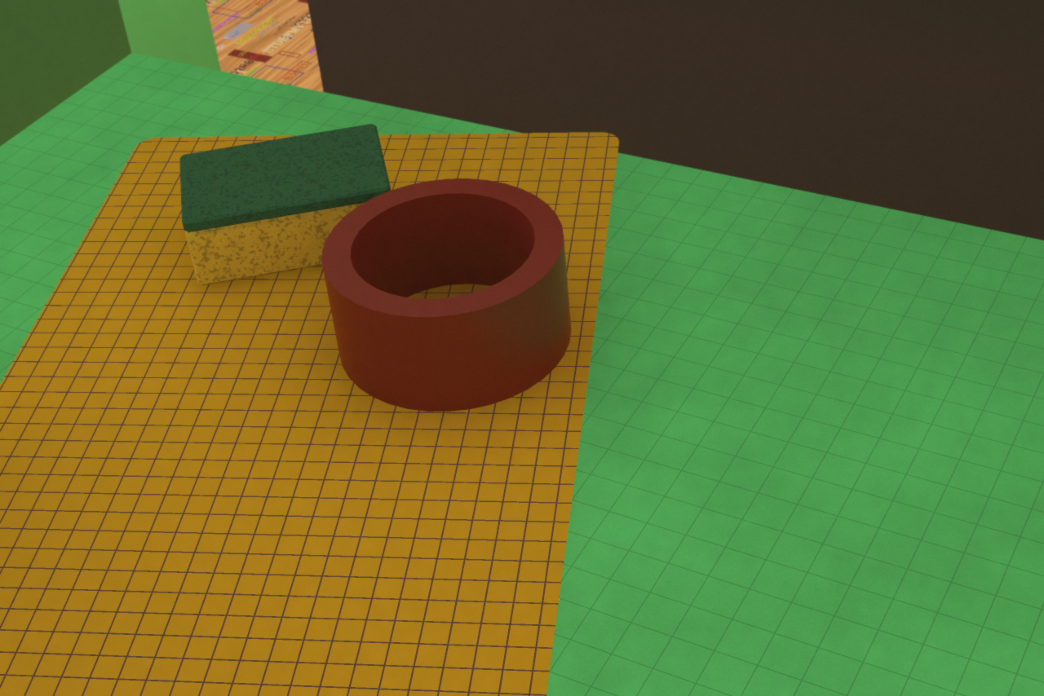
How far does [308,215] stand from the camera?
0.73 metres

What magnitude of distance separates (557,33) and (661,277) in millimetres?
334

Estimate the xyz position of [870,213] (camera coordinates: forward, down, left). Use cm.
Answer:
(74.7, -6.2, -15.9)

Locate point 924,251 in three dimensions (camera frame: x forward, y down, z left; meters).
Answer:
(0.720, -0.043, -0.177)

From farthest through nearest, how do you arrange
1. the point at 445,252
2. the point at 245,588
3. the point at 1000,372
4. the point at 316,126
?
the point at 316,126 > the point at 445,252 > the point at 1000,372 > the point at 245,588

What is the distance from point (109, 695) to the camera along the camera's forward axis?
0.56 meters

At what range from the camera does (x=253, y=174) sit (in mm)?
748

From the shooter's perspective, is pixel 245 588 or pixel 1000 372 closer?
pixel 245 588

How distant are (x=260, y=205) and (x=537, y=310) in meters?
0.15

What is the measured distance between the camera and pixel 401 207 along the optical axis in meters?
0.70

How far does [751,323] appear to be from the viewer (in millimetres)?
690

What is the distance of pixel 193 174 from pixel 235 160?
0.066 feet

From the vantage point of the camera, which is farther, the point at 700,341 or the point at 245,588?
the point at 700,341

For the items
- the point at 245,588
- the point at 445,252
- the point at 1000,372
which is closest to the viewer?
the point at 245,588

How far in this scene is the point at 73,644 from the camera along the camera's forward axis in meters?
0.58

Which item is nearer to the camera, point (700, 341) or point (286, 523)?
point (286, 523)

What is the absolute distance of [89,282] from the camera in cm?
75.4

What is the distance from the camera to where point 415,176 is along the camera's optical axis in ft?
2.64

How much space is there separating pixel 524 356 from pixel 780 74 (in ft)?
1.21

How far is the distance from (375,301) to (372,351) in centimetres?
2.3

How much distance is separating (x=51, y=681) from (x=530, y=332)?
224mm

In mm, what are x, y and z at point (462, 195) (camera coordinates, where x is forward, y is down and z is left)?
(699, -65, 25)

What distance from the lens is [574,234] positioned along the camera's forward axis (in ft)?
2.47
